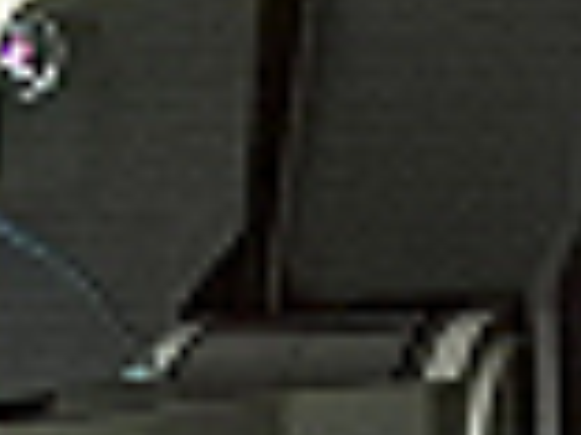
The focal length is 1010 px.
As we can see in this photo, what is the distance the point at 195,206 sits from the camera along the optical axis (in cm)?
59.6

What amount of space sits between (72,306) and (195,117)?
140mm

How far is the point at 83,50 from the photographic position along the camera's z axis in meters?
0.673

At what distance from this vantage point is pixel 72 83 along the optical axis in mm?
676

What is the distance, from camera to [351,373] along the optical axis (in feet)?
1.336

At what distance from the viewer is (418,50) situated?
0.573m

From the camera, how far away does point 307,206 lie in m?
0.590

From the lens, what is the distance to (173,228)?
60.3 centimetres

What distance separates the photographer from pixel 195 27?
62.5 cm

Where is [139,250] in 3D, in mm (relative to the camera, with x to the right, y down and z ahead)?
(-86, 20, 616)

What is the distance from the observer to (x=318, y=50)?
2.024 ft

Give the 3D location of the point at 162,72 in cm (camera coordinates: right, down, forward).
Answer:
(-7.4, -8.7, 63.3)

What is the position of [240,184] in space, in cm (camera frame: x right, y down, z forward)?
(-2.6, -1.8, 58.0)
